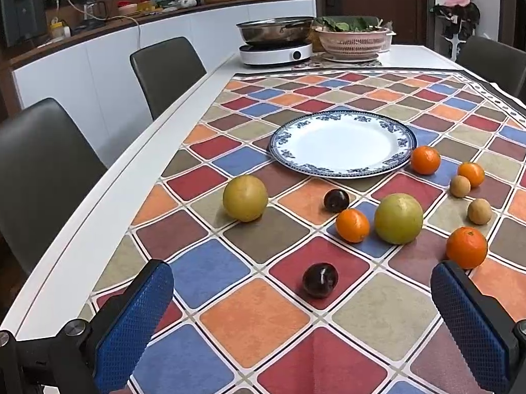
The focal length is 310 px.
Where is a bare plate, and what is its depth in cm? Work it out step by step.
Position in the image: (341, 144)
Edges: (268, 144), (417, 144)
Apparent span = 417 - 268 = 149 px
Actual span ≈ 22.0 cm
Depth = focal length * actual span / apparent span = 310 * 22.0 / 149 = 45.8 cm
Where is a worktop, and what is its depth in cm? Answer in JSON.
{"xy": [296, 342], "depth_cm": 21.0}
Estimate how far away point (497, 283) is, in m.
0.230
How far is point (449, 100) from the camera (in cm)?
62.8
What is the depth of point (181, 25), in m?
1.744
